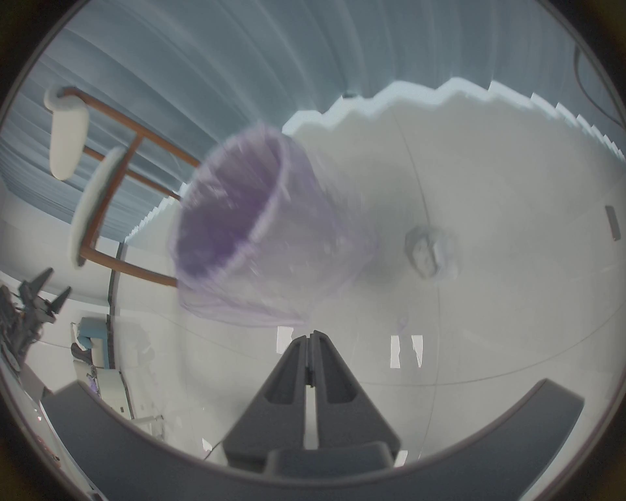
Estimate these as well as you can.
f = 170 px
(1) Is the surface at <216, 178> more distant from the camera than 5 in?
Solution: yes
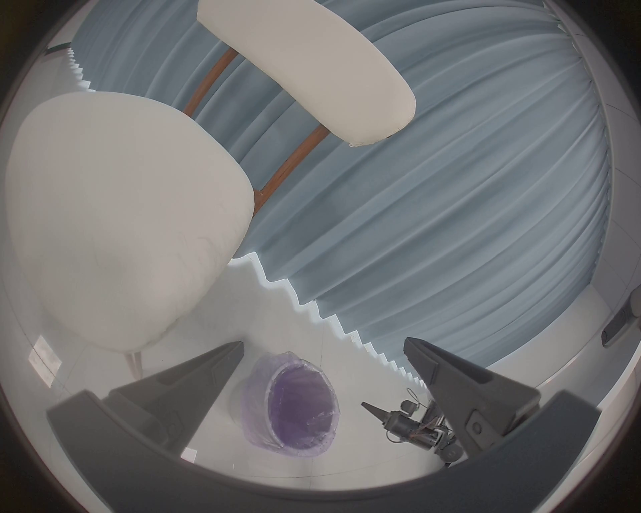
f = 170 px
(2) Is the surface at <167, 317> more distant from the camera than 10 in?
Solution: no
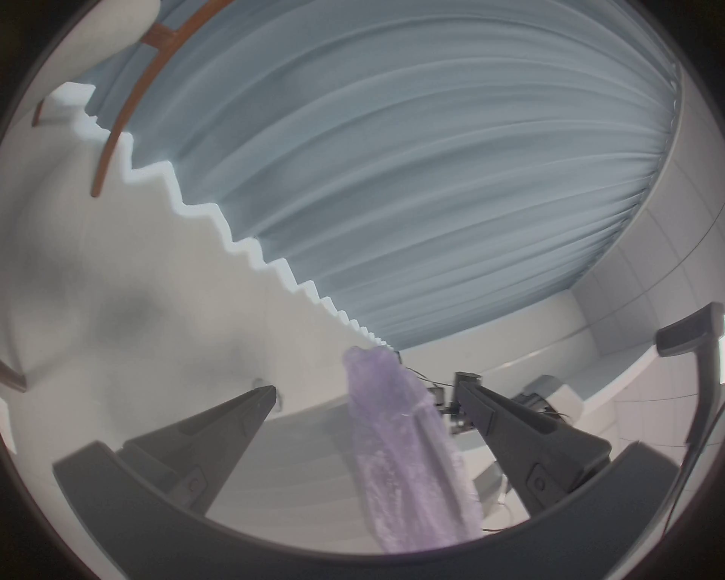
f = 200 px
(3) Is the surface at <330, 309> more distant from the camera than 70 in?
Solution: no
